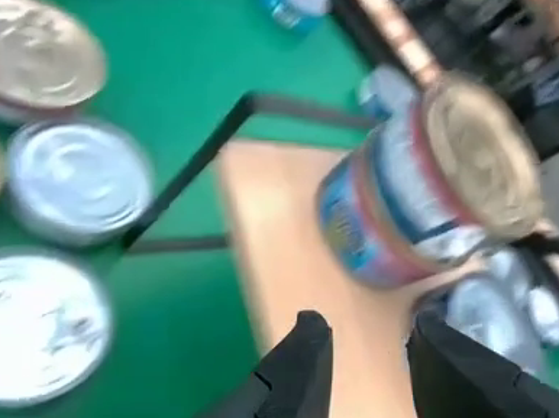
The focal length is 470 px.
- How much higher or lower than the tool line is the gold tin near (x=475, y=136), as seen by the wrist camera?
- 3.2 centimetres up
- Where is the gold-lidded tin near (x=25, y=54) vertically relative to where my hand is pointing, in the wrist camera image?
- 7.5 centimetres up
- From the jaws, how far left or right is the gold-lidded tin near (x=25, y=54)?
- 20.5 centimetres to the left
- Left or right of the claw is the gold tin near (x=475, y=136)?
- right
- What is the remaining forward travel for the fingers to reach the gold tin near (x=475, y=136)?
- approximately 13.5 centimetres
